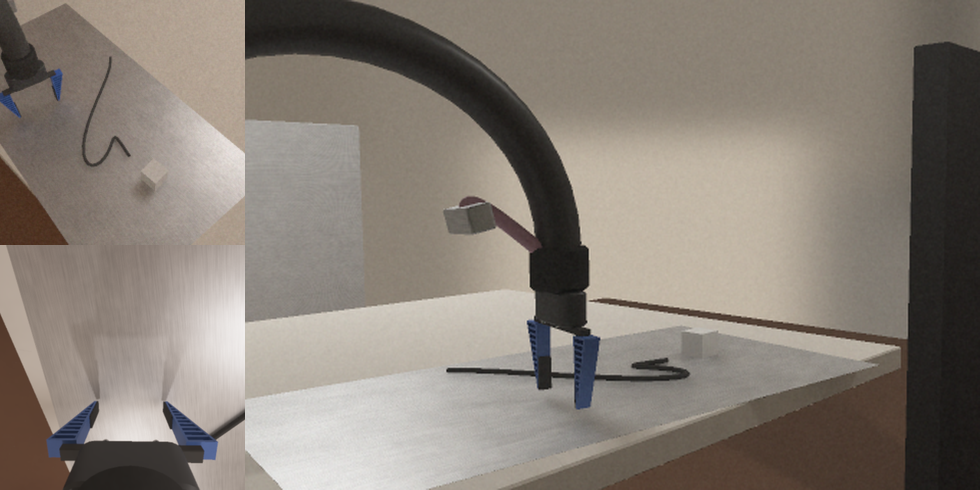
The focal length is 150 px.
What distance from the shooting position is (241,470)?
0.193 metres

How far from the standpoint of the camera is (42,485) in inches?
53.55

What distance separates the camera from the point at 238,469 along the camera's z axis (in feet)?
0.633

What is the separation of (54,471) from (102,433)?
1507mm

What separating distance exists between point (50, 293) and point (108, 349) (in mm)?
85

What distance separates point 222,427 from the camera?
181 millimetres

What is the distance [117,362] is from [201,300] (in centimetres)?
11.1

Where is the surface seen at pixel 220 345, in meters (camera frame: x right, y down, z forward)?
(0.108, -0.024, 0.159)

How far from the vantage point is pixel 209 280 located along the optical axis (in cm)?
14.5

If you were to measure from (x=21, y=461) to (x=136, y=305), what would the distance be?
1.712m

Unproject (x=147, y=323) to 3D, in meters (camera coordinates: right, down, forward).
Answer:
(0.028, -0.048, 0.159)

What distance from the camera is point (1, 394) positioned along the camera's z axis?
3.851 ft

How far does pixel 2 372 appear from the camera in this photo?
1.130m

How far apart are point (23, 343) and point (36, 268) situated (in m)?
0.081

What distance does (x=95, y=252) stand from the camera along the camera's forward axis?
14.7 centimetres

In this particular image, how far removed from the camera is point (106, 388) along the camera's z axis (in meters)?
0.180

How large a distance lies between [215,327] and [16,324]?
0.219 m

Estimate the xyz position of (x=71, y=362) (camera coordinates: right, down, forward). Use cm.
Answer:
(-5.9, -0.6, 17.5)
